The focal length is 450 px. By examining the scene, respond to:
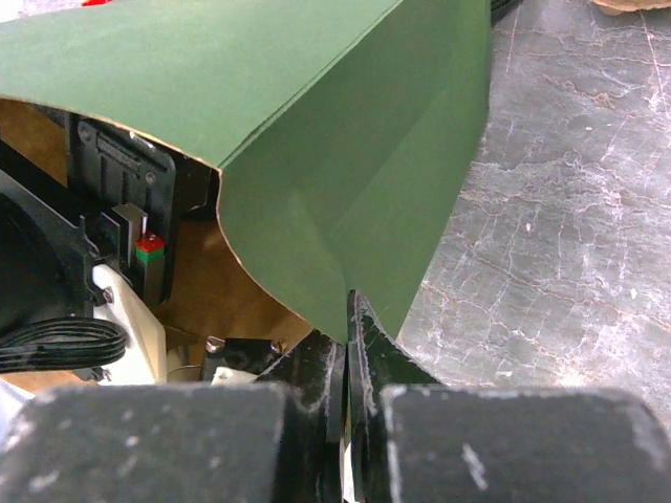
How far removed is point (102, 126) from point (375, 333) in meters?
0.10

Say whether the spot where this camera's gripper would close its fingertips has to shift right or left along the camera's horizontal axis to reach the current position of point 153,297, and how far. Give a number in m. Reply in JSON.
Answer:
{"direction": "left", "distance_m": 0.066}

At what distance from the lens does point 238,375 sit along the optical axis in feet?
0.47

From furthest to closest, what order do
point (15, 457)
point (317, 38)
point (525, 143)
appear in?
point (525, 143)
point (317, 38)
point (15, 457)

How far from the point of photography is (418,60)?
174 millimetres

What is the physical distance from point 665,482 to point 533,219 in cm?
28.8

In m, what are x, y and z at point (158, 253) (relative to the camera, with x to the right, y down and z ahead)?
(-0.056, 0.001, 0.146)

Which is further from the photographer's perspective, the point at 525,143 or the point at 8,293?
the point at 525,143

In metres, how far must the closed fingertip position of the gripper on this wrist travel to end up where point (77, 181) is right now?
0.10

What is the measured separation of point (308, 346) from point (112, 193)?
0.303 feet

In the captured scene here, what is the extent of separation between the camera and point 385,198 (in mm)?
162

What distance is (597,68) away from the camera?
0.954 ft

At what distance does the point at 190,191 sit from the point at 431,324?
0.21 meters

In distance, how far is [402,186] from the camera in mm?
176

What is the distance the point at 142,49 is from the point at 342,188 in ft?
0.21

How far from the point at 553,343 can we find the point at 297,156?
9.29 inches

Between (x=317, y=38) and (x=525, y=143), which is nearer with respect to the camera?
(x=317, y=38)

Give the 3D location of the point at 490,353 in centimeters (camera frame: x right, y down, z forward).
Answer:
(10.1, 6.7, 29.1)

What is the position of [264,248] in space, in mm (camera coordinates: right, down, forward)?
(-16, -1, 101)

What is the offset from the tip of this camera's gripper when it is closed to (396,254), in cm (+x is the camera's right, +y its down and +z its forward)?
(2.0, -1.6, 3.2)

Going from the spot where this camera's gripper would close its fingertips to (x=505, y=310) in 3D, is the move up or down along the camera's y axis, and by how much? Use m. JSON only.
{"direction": "down", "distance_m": 0.021}

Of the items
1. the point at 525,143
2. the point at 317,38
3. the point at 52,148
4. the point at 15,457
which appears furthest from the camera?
the point at 525,143

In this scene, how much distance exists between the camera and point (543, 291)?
284mm

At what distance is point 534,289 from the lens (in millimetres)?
286

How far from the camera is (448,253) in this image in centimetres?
31.1

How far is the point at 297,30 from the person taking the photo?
135mm

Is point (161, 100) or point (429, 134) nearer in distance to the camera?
point (161, 100)
